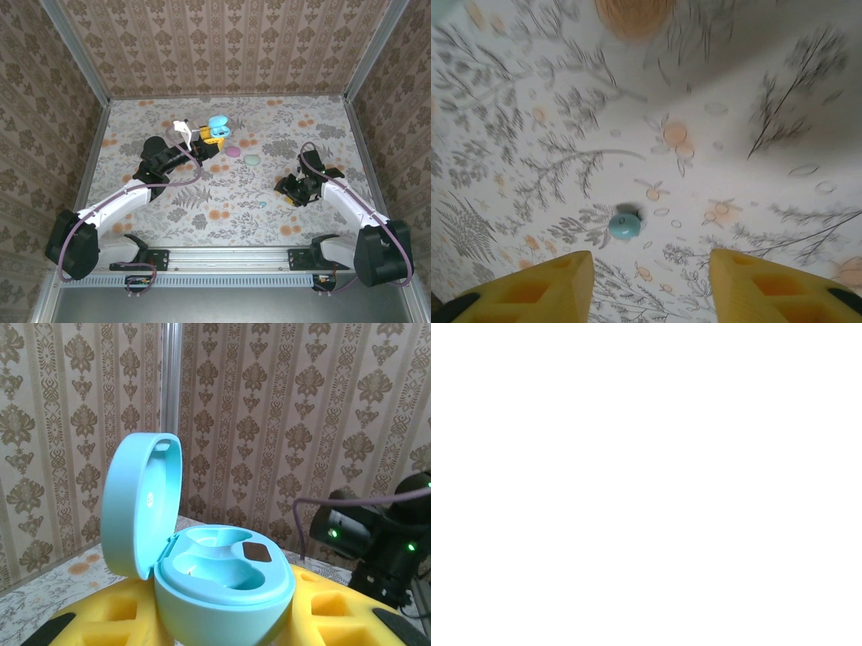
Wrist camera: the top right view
the blue earbud at x=624, y=225 forward offset from fingertips along the gripper's pointing direction: 60 mm.
TCP lateral offset to the blue earbud at x=624, y=225: 15 mm left.
